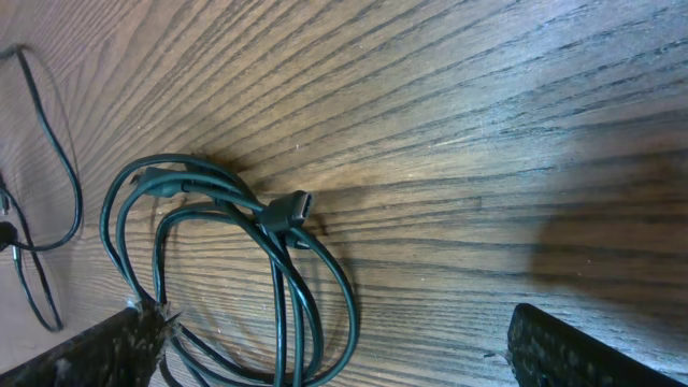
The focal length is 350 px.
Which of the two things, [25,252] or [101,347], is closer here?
[101,347]

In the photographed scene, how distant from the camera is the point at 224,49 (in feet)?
0.558

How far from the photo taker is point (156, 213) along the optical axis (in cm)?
23.8

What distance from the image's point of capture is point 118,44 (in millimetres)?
227

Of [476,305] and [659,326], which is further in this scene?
[476,305]

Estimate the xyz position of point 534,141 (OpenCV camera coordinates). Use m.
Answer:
(0.057, -0.015, 0.102)

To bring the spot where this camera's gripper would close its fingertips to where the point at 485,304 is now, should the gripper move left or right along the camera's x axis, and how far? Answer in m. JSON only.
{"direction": "right", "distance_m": 0.050}

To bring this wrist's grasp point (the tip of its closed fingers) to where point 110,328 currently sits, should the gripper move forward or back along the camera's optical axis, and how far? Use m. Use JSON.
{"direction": "back", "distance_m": 0.020}

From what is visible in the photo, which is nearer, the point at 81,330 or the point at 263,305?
the point at 263,305

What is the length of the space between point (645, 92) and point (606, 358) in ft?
0.215

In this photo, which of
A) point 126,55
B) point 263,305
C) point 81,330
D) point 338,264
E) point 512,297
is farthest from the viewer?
point 81,330

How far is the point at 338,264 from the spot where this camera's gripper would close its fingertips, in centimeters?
5.2

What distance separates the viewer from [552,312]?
0.352 ft

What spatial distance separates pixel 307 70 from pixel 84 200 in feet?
0.914

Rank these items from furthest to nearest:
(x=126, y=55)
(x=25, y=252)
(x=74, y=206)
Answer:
(x=25, y=252)
(x=74, y=206)
(x=126, y=55)

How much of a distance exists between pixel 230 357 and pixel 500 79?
21.3 cm

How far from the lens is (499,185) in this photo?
11.0 centimetres

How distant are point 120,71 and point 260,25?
0.136 metres

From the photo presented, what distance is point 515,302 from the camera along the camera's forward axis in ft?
0.371

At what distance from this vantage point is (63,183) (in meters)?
0.332

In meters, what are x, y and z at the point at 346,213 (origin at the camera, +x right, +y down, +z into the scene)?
(0.002, 0.009, 0.146)

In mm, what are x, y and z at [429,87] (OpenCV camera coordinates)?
(30, -35, 116)

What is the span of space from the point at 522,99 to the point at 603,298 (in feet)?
0.203

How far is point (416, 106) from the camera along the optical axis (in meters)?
0.120

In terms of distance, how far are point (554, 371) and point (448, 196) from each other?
58 mm

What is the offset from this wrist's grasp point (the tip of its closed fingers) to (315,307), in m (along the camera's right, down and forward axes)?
(-0.011, 0.017, 0.061)

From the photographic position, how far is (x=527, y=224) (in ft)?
0.350
